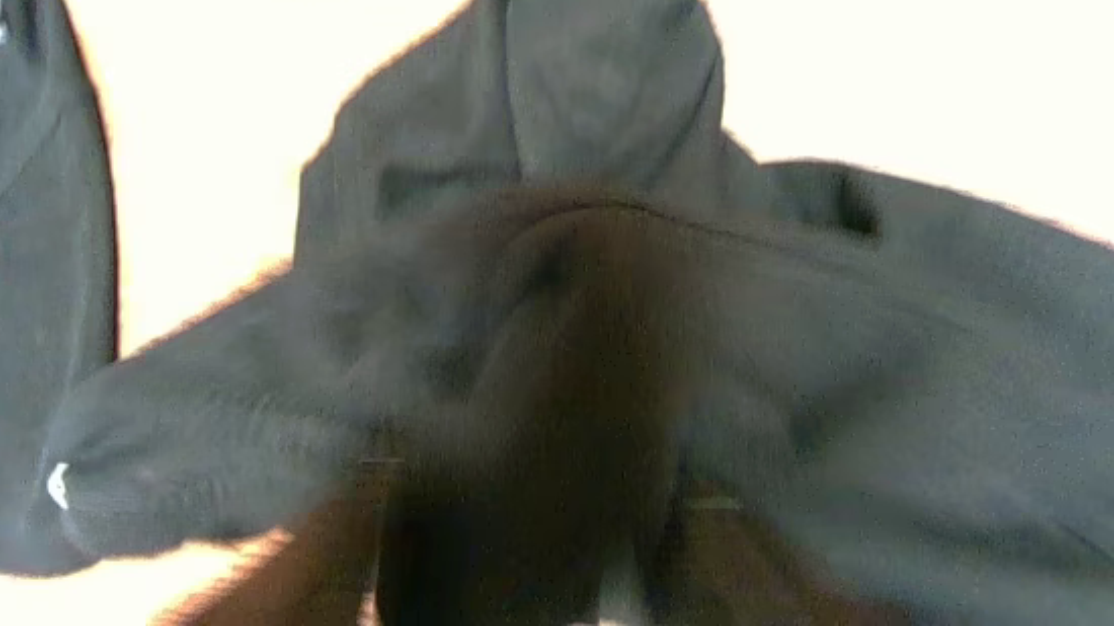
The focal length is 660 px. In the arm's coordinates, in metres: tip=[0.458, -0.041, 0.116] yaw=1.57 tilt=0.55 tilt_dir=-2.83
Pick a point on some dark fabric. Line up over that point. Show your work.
Dark fabric: at (11, 98)
Going straight down, the gripper lands at: (604, 392)
Gap right in the image ≈ -0.230 m
Gap up in the image ≈ 0.106 m
Image right, in the arm's axes = (cos(yaw), sin(yaw)) = (cos(1.57), sin(1.57)) = (0.001, 1.000)
Image up, in the arm's axes = (-sin(yaw), cos(yaw)) = (-1.000, 0.001)
Move = gap right · image right + gap up · image up = -0.230 · (0.001, 1.000) + 0.106 · (-1.000, 0.001) = (-0.106, -0.230) m
New position = tip + move = (0.458, -0.041) + (-0.106, -0.230) = (0.352, -0.271) m
Distance to move = √((-0.106)² + (-0.230)²) = 0.253 m
Lined up already (within 0.02 m)? 0.253 ≥ 0.02, so no
